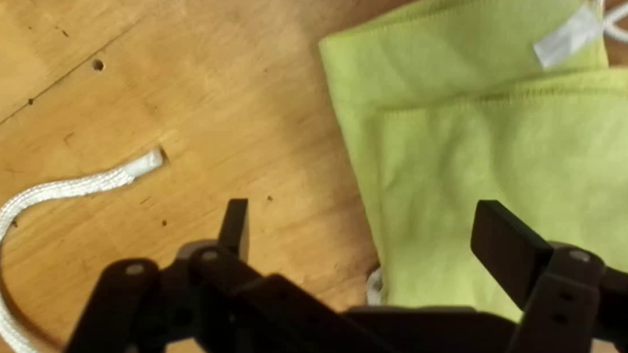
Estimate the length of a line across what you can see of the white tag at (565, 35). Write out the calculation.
True size ≈ 1.7 cm
Endpoints: (559, 27), (577, 51)
Apparent size = √((577 − 559)² + (51 − 27)²) = 30 px
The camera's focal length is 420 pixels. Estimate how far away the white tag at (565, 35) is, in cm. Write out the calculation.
Depth = focal length × true size / apparent size = 420 × 1.7 / 30 = 23.8 cm
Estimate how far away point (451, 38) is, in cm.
26.4
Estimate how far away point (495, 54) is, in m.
0.26
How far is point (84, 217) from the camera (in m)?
0.36
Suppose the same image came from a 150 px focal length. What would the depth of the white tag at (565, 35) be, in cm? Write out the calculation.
Depth = focal length × true size / apparent size = 150 × 1.7 / 30 = 8.5 cm
